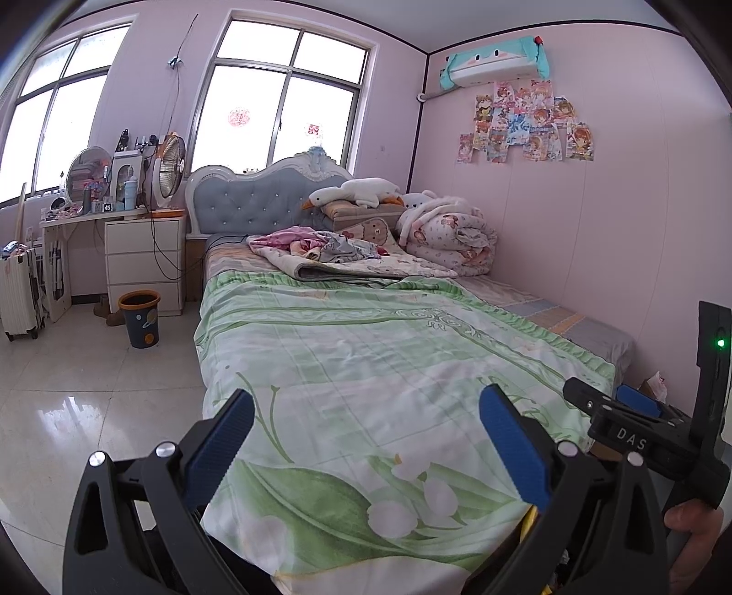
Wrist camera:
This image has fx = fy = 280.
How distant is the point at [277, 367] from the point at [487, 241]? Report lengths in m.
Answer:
Roughly 1.77 m
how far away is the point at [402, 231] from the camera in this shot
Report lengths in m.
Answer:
Roughly 1.88 m
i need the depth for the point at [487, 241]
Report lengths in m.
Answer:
Roughly 1.78 m
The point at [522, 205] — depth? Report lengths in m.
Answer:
Roughly 1.67 m
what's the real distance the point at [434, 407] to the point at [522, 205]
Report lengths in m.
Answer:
Roughly 1.85 m
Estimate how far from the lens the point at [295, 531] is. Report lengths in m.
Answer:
Roughly 0.19 m
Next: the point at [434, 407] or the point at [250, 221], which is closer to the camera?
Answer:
The point at [434, 407]
